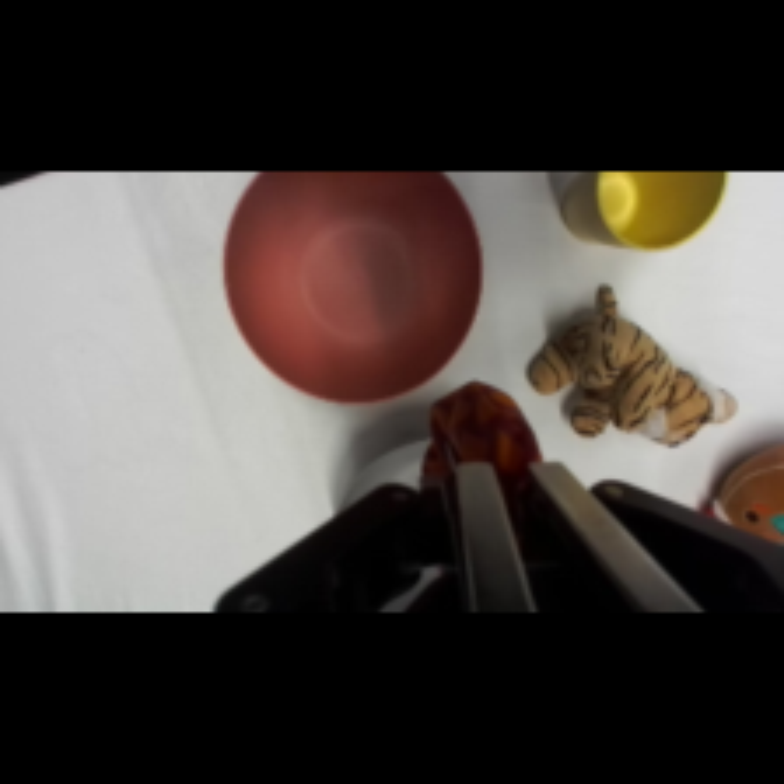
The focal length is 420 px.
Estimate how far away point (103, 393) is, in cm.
36.5
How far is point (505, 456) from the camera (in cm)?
13.0
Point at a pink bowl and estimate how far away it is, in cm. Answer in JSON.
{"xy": [351, 281], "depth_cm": 34.1}
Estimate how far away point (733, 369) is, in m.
0.36
